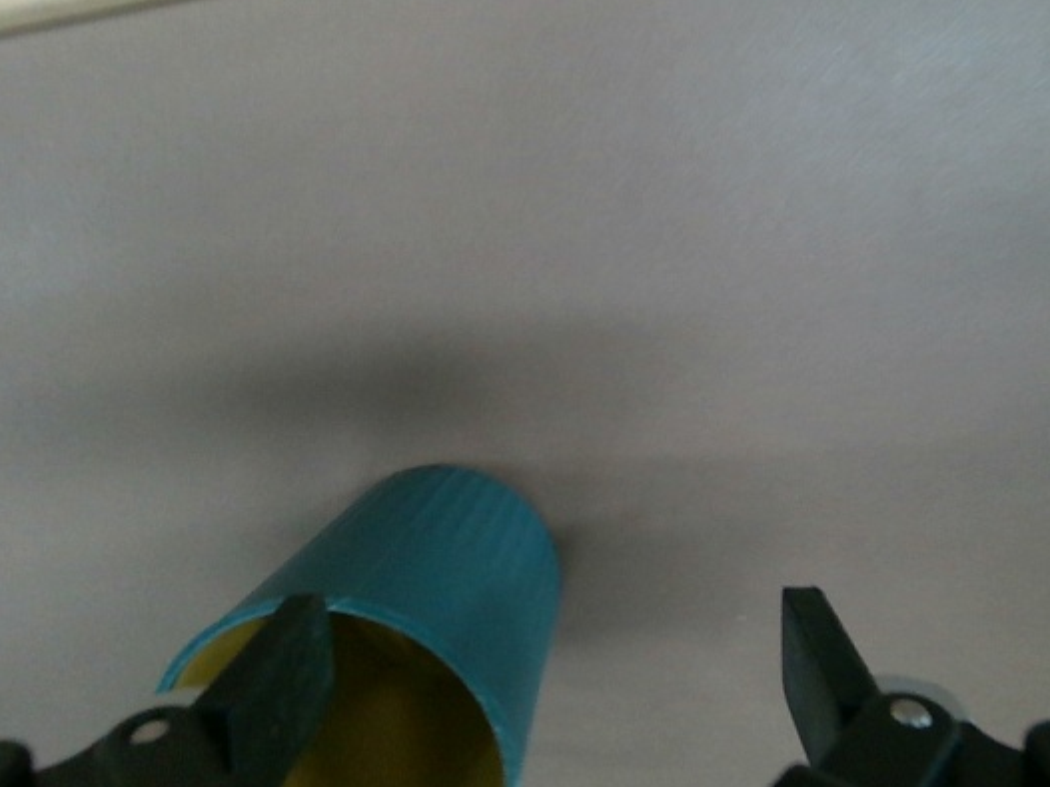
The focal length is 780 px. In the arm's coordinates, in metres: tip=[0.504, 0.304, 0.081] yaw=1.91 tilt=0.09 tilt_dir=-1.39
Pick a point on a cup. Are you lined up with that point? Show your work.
Cup: at (454, 584)
Spot straight below the gripper: (591, 492)
Error right in the picture ≈ -0.026 m
Error up in the picture ≈ -0.002 m
Picture right, in the arm's axes = (cos(yaw), sin(yaw)) = (cos(1.91), sin(1.91)) = (-0.333, 0.943)
Picture up, in the arm's axes = (-sin(yaw), cos(yaw)) = (-0.943, -0.333)
Move = error right × picture right + error up × picture up = -0.026 × (-0.333, 0.943) + (-0.002) × (-0.943, -0.333) = (0.011, -0.024) m
New position = tip + move = (0.504, 0.304) + (0.011, -0.024) = (0.515, 0.280) m
Length of the move = √(0.011² + (-0.024)²) = 0.026 m
Lined up (within 0.02 m)? 0.026 ≥ 0.02, so no
